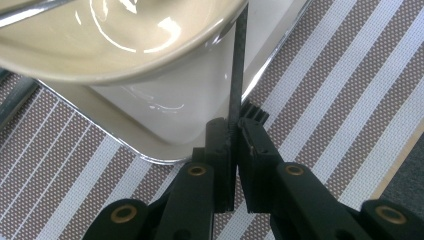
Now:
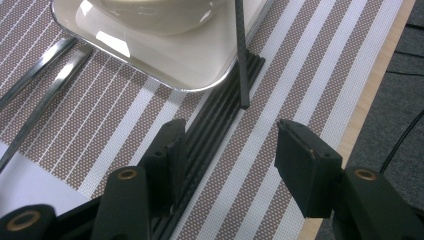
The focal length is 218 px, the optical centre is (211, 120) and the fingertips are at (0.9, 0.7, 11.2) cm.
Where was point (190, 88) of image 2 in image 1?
[157, 158]
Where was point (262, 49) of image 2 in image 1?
[265, 100]
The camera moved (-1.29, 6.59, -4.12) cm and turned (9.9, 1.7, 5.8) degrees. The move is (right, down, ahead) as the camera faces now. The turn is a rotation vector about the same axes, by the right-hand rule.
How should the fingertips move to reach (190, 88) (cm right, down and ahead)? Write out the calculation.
Match in image 1: (157, 158)
Lens distortion: small
With the camera's turn undone = (157, 158) rotated by (-9.9, -1.7, -5.8) degrees = (154, 205)
Disparity in y = 205 − 88 = 117 px
Pixels from centre = 205 − 120 = 85 px
Depth = (focal length × move down − pixels from centre × move ahead) / disparity = (218 × 6.59 − 85 × (-4.12)) / 117 = (1436.62 − (-350.2)) / 117 = 1786.82 / 117 = 15.3 cm
Right of the camera = (x − centre x) × depth / focal length = (190 − 211) × 15.3 / 218 = -1.5 cm
Down from the camera = (y − centre y) × depth / focal length = (88 − 120) × 15.3 / 218 = -2.2 cm
From the fingertips = (right, down, depth) − fingertips = (-1.5, -2.2, 15.3) − (0.9, 0.7, 11.2) = (-2.4, -2.9, 4.1) cm
Would the fingertips close on that exact spot? no
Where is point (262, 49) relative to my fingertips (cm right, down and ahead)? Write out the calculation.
Match in image 1: (265, 100)
Lens distortion: small
With the camera's turn undone = (265, 100) rotated by (-9.9, -1.7, -5.8) degrees = (258, 133)
Disparity in y = 133 − 49 = 84 px
Pixels from centre = 133 − 120 = 13 px
Depth = (focal length × move down − pixels from centre × move ahead) / disparity = (218 × 6.59 − 13 × (-4.12)) / 84 = (1436.62 − (-53.56)) / 84 = 1490.18 / 84 = 17.7 cm
Right of the camera = (x − centre x) × depth / focal length = (262 − 211) × 17.7 / 218 = 4.1 cm
Down from the camera = (y − centre y) × depth / focal length = (49 − 120) × 17.7 / 218 = -5.8 cm
From the fingertips = (right, down, depth) − fingertips = (4.1, -5.8, 17.7) − (0.9, 0.7, 11.2) = (3.2, -6.5, 6.5) cm
Would the fingertips close on that exact spot? no
